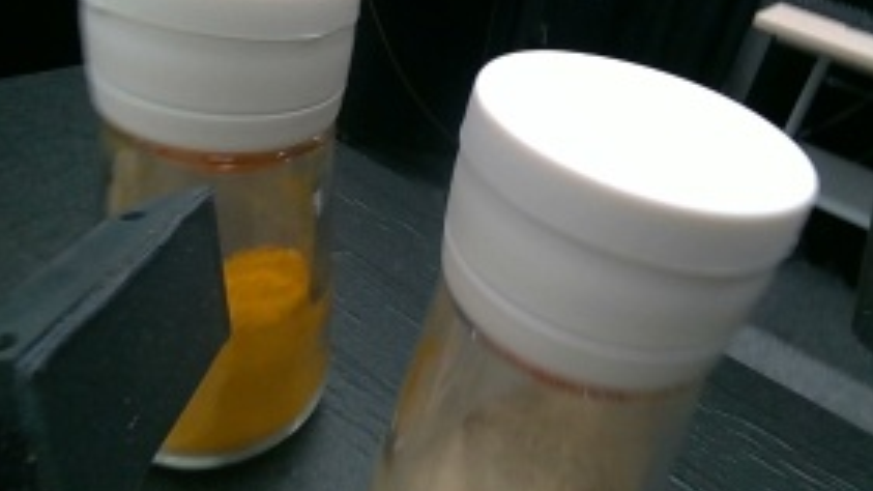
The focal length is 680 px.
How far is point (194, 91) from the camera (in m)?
0.128
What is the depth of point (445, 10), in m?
1.416
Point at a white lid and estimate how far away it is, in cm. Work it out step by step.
Location: (219, 1)
Edge pixels: (82, 25), (351, 45)
Span in pixels = sqrt((351 - 82)**2 + (45 - 25)**2) = 270 px
Real span ~ 5.2 cm
Distance from the camera = focal length * real span / span in pixels = 680 * 5.2 / 270 = 13.1 cm
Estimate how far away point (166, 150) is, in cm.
13.5
